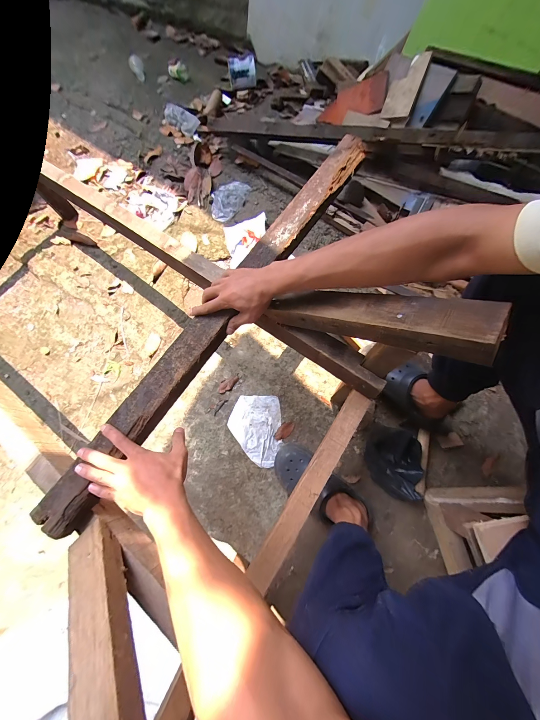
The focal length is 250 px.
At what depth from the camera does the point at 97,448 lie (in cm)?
39.6

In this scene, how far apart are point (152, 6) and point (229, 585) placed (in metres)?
2.44

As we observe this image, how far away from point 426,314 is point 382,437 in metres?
0.43

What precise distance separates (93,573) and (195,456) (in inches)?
15.23

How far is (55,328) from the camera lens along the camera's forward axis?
0.88 metres

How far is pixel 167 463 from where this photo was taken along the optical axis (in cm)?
37.2

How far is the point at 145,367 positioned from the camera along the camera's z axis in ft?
2.70

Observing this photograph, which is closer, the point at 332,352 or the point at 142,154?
the point at 332,352

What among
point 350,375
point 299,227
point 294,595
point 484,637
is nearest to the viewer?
point 484,637

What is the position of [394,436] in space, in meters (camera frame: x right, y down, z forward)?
(0.313, 0.193, 0.638)

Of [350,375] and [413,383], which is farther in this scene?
[413,383]

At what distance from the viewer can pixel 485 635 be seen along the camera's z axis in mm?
236

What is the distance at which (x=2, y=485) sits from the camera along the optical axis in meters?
0.73

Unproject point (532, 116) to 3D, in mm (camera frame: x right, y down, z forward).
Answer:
(773, -716, 748)

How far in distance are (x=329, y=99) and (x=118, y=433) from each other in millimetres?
1415

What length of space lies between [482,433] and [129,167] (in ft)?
5.36

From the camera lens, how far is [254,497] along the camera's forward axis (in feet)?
2.25

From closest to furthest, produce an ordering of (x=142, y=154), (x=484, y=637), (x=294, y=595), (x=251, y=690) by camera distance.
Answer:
(x=251, y=690)
(x=484, y=637)
(x=294, y=595)
(x=142, y=154)

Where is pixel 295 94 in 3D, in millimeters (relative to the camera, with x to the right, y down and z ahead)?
(111, -1174, 1126)

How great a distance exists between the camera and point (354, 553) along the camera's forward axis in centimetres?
36.1

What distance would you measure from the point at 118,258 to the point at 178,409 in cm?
64.1

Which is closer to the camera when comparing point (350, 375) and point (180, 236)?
point (350, 375)

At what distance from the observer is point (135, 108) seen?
3.996ft
